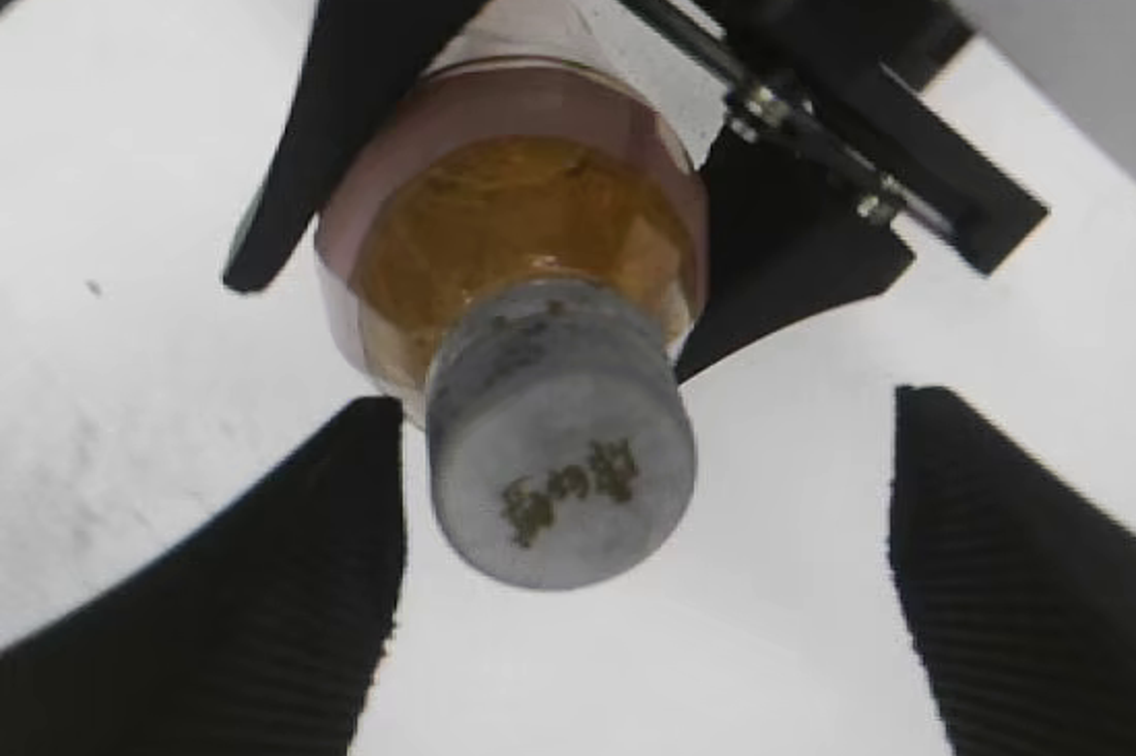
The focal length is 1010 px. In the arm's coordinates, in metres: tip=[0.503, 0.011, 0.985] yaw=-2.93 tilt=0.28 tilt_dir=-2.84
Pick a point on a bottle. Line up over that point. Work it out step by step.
Bottle: pixel (511, 238)
Spot straight below the gripper: (656, 473)
Offset right in the picture ≈ -0.012 m
Offset up in the picture ≈ 0.020 m
Picture right, in the arm's axes = (cos(yaw), sin(yaw)) = (cos(-2.93), sin(-2.93)) = (-0.978, -0.210)
Picture up, in the arm's axes = (-sin(yaw), cos(yaw)) = (0.210, -0.978)
Move = offset right × picture right + offset up × picture up = -0.012 × (-0.978, -0.210) + 0.020 × (0.210, -0.978) = (0.016, -0.017) m
New position = tip + move = (0.503, 0.011) + (0.016, -0.017) = (0.519, -0.006) m
Length of the move = √(0.016² + (-0.017)²) = 0.023 m
Lined up before the move (within 0.02 m)? 0.023 ≥ 0.02, so no
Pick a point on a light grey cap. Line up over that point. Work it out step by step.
Light grey cap: pixel (558, 422)
Spot straight below the gripper: (656, 473)
Offset right in the picture ≈ -0.014 m
Offset up in the picture ≈ 0.013 m
Picture right, in the arm's axes = (cos(yaw), sin(yaw)) = (cos(-2.93), sin(-2.93)) = (-0.978, -0.210)
Picture up, in the arm's axes = (-sin(yaw), cos(yaw)) = (0.210, -0.978)
Move = offset right × picture right + offset up × picture up = -0.014 × (-0.978, -0.210) + 0.013 × (0.210, -0.978) = (0.016, -0.010) m
New position = tip + move = (0.503, 0.011) + (0.016, -0.010) = (0.519, 0.001) m
Length of the move = √(0.016² + (-0.010)²) = 0.019 m
Lined up before the move (within 0.02 m)? 0.019 < 0.02, so yes
